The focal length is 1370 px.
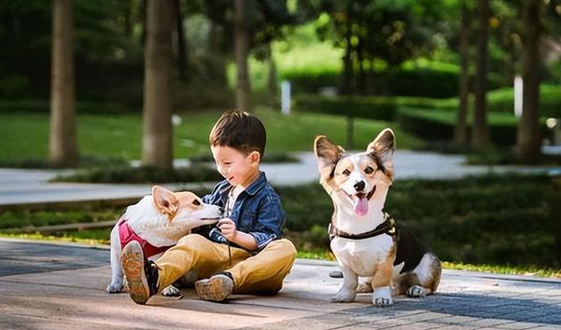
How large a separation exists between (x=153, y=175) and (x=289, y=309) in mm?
13979

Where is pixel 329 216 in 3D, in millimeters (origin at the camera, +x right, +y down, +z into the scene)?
(599, 639, 16941)

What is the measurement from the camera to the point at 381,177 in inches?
325

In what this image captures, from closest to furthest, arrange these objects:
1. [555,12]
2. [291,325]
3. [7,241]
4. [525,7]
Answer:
1. [291,325]
2. [7,241]
3. [525,7]
4. [555,12]

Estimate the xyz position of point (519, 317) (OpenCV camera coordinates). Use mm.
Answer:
(1376, 879, 7909)

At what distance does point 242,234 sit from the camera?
865cm

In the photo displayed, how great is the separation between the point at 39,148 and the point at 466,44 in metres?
13.0

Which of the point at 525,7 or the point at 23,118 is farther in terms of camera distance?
the point at 23,118

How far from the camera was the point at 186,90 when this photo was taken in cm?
4320

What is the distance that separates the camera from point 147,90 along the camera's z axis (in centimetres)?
2258

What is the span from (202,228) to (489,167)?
66.8 ft

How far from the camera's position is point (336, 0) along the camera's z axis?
149 ft

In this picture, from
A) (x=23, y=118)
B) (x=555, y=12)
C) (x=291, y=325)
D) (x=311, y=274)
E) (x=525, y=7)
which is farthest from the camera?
(x=555, y=12)

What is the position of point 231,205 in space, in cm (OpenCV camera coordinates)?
(-31, 26, 887)

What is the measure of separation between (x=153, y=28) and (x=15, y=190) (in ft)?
11.8

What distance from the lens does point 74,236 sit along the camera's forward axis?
581 inches

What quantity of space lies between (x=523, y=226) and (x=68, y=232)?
604 centimetres

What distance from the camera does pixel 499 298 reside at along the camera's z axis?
878 cm

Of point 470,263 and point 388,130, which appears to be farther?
point 470,263

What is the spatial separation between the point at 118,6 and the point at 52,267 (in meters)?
40.6

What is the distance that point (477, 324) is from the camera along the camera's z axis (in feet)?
25.0

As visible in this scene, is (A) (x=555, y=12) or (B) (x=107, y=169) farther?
(A) (x=555, y=12)

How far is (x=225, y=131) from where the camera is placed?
8.77 m
